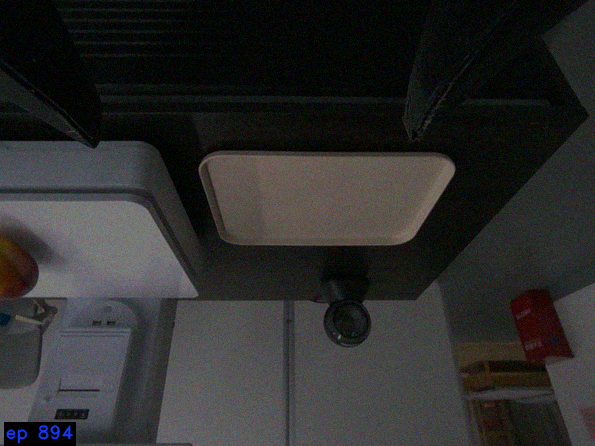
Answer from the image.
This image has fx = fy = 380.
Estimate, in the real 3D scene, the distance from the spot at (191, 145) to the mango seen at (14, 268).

approx. 232mm

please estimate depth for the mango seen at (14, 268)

approx. 401mm

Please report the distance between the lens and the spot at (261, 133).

approx. 402mm

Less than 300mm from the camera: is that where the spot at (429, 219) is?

no

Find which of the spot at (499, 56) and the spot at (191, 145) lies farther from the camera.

the spot at (191, 145)

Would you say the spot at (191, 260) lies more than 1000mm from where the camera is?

no

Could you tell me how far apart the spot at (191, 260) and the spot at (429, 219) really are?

approx. 356mm

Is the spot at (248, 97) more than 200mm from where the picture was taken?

yes

